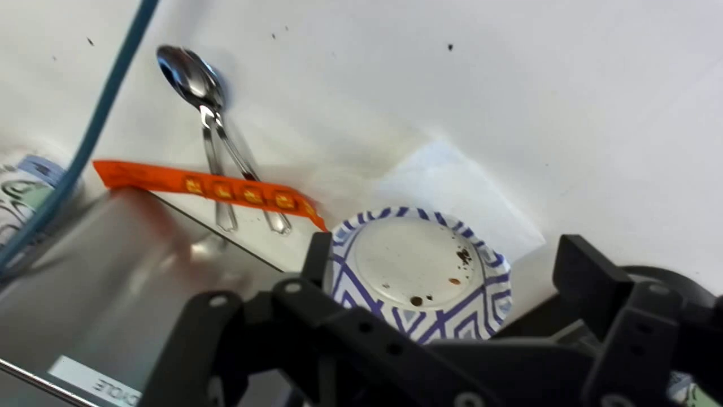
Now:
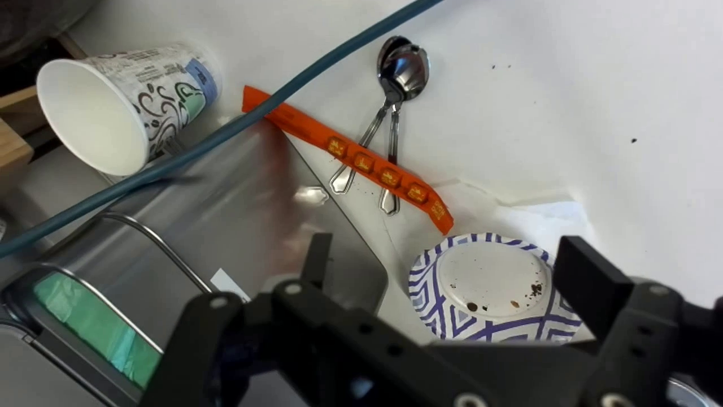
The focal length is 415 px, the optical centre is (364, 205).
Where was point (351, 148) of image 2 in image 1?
[205, 181]
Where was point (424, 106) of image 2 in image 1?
[242, 108]
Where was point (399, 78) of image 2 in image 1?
[191, 88]
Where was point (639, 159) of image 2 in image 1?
[470, 64]
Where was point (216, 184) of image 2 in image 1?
[56, 266]
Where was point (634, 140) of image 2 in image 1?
[450, 47]
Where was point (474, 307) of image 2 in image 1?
[419, 301]
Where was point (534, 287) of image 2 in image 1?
[461, 254]
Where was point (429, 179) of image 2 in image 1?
[292, 181]
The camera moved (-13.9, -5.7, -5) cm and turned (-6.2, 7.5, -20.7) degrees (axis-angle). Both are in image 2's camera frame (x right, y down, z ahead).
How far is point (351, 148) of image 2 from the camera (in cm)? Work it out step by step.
Match in image 1: (205, 181)
Lens distortion: small
Corrected for the turn = (205, 181) rotated by (6.2, -7.5, 20.7) degrees = (165, 64)
Parallax in x = 165 - 351 = -186 px
Pixels from centre = 165 - 364 = -199 px
Depth = (focal length · move right - pixels from centre · move ahead) / parallax = (415 · (-13.9) - (-199) · (-5)) / (-186) = (-5768.5 - 995) / (-186) = -6763.5 / (-186) = 36.4 cm
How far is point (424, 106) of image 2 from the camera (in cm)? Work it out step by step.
Match in image 1: (242, 108)
Lens distortion: small
Corrected for the turn = (242, 108) rotated by (6.2, -7.5, 20.7) degrees = (231, 4)
Parallax in x = 231 - 424 = -193 px
Pixels from centre = 231 - 364 = -133 px
Depth = (focal length · move right - pixels from centre · move ahead) / parallax = (415 · (-13.9) - (-133) · (-5)) / (-193) = (-5768.5 - 665) / (-193) = -6433.5 / (-193) = 33.3 cm
